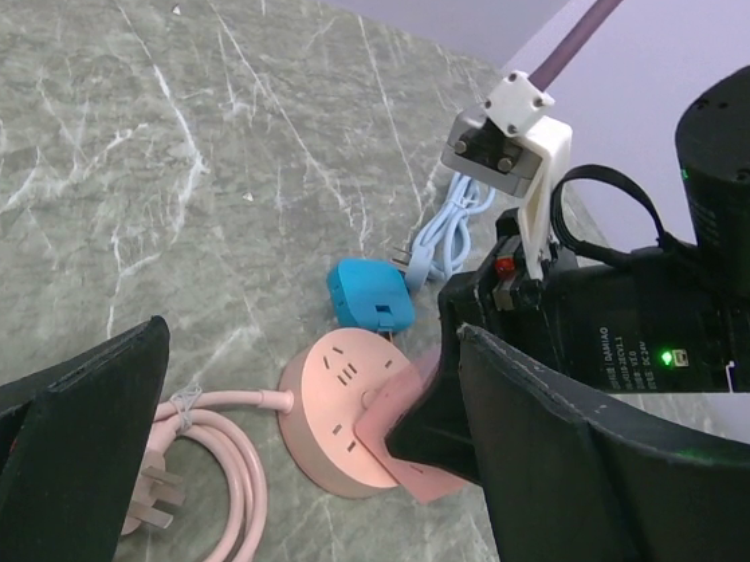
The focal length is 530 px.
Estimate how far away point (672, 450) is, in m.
0.063
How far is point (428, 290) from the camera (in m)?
0.460
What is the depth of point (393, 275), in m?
0.416
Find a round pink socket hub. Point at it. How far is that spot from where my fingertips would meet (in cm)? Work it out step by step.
Where the fingertips would meet: at (311, 335), depth ≈ 14.9 cm
Round pink socket hub: at (336, 377), depth ≈ 31.6 cm
Ahead = object depth - fingertip depth = 31.6 - 14.9 = 16.7 cm
Right of the fingertips ≈ 0.8 cm
Down from the fingertips ≈ 4.5 cm
Straight-line distance = sqrt(ahead^2 + right^2 + down^2) = sqrt(16.7^2 + 0.8^2 + 4.5^2) = 17.3 cm
